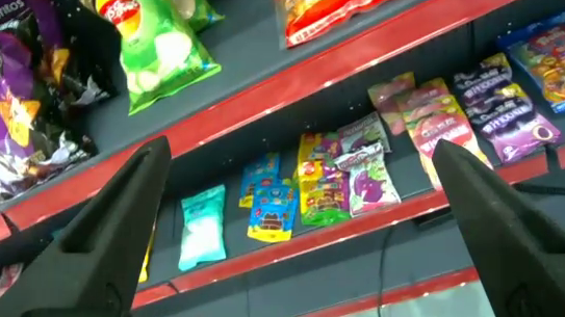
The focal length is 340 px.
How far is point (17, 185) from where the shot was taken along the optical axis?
0.531m

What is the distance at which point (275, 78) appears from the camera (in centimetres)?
42.5

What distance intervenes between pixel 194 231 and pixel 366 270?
524 millimetres

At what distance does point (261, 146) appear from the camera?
3.073ft

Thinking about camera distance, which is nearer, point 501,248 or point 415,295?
point 501,248

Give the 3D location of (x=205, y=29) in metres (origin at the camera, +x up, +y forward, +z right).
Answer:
(0.220, 0.593, -0.132)

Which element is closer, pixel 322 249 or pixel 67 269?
pixel 67 269

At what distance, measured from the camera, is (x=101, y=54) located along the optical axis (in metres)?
0.644

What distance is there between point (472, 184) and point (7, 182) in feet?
2.102

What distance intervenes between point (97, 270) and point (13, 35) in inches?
22.59

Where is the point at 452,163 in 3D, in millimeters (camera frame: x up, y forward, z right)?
(-2, 116, 57)

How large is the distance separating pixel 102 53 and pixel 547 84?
2.785 feet

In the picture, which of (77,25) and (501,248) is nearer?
(501,248)

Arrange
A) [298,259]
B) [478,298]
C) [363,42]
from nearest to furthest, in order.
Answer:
[363,42], [478,298], [298,259]

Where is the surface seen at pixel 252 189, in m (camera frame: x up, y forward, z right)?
(-0.079, 0.856, -0.075)

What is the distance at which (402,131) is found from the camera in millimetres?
778

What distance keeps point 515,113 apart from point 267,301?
860 mm

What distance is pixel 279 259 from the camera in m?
0.809

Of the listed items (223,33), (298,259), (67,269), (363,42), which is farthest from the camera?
(298,259)

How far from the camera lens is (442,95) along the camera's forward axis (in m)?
0.769

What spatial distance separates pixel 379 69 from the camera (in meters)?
0.805

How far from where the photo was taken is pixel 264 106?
1.436 ft

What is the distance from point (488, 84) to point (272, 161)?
0.521 metres
